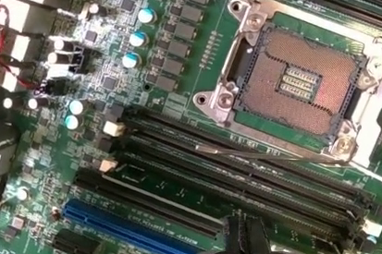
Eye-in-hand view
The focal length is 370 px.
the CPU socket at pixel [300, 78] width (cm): 8.6
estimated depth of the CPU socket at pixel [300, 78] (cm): 20.4
